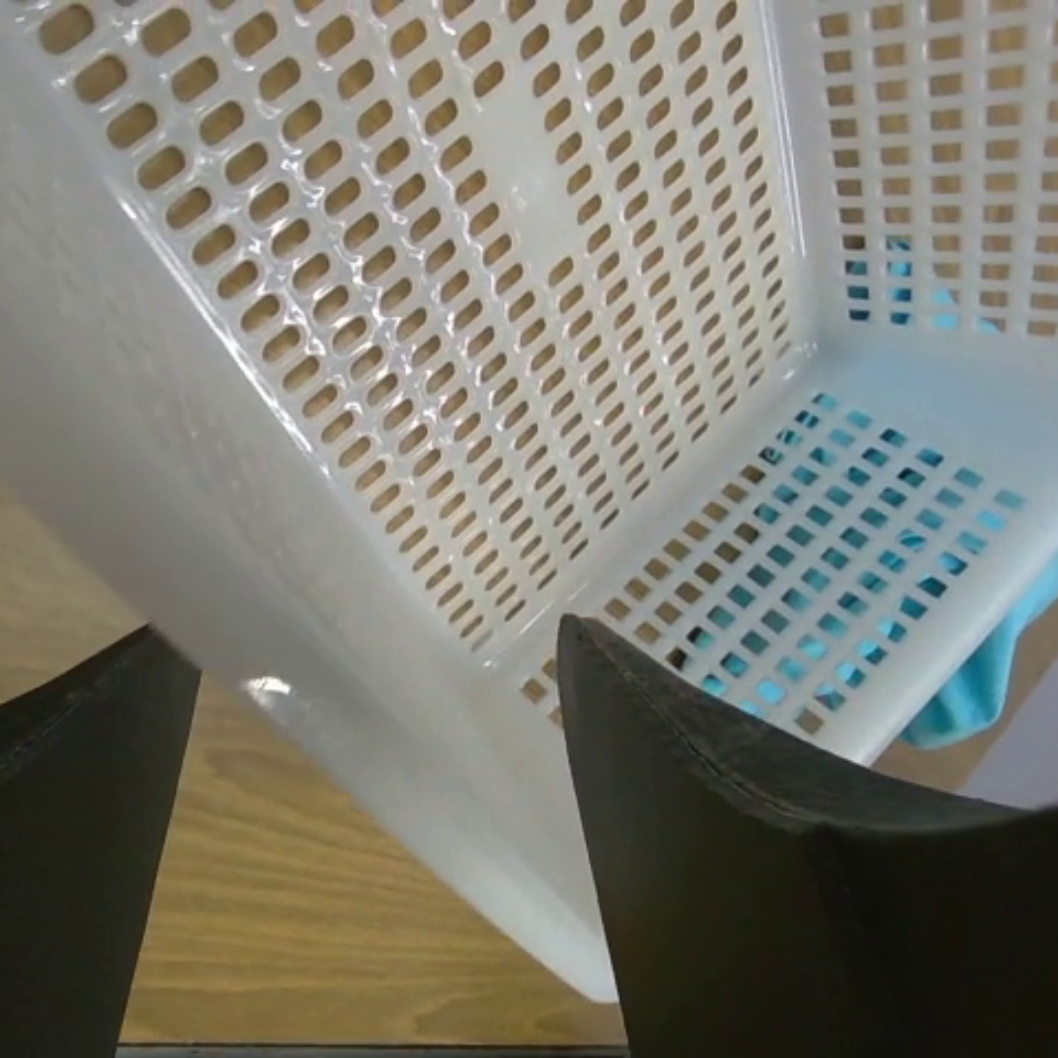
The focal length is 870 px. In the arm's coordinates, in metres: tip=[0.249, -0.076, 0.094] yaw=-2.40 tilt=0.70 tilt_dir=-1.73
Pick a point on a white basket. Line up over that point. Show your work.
White basket: pixel (400, 331)
Spot straight below the gripper: (190, 472)
Error right in the picture: about 0.061 m
Error up in the picture: about 0.027 m
Picture right, in the arm's axes = (cos(yaw), sin(yaw)) = (cos(-2.40), sin(-2.40)) = (-0.737, -0.675)
Picture up, in the arm's axes = (-sin(yaw), cos(yaw)) = (0.675, -0.737)
Move = error right * picture right + error up * picture up = 0.061 * (-0.737, -0.675) + 0.027 * (0.675, -0.737) = (-0.027, -0.061) m
New position = tip + move = (0.249, -0.076) + (-0.027, -0.061) = (0.222, -0.137) m
Length of the move = sqrt((-0.027)^2 + (-0.061)^2) = 0.067 m
Lined up before moving (within 0.02 m)? 0.067 >= 0.02, so no
